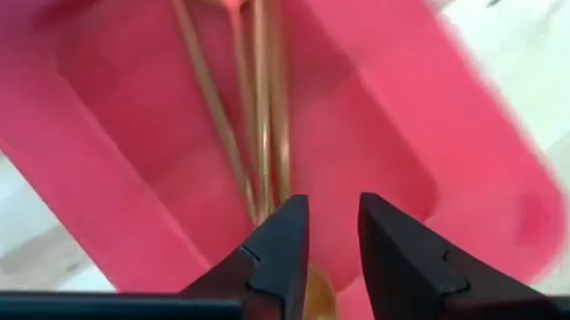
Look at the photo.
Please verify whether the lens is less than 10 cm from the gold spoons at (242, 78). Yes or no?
no
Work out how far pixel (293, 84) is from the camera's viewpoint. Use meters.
about 0.185 m
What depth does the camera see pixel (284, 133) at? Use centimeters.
about 18.1 cm
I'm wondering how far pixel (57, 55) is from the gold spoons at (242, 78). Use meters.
about 0.078 m
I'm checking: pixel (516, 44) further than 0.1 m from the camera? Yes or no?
yes
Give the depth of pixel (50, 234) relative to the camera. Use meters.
about 0.177 m
